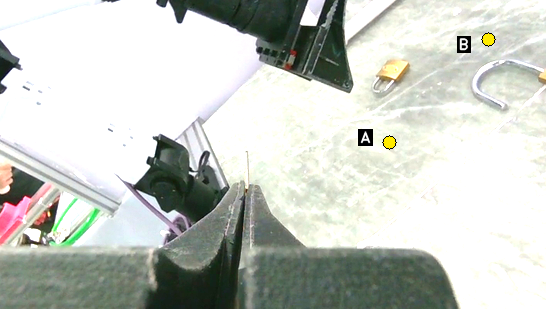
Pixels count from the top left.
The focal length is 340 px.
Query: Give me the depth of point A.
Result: ~42.8 centimeters
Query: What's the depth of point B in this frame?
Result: ~42.6 centimeters
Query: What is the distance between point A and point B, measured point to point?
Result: ~17.9 centimeters
